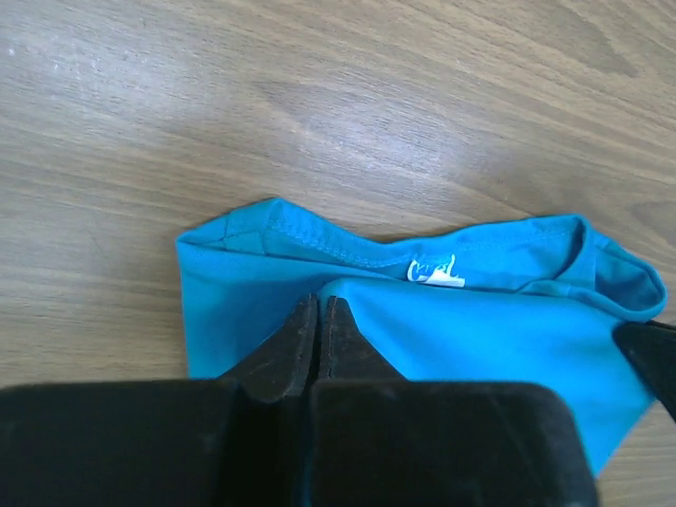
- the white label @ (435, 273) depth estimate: 19 centimeters
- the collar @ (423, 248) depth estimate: 18 centimeters
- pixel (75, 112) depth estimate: 13 centimeters
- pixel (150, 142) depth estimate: 14 centimeters
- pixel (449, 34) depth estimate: 17 centimeters
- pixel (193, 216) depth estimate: 15 centimeters
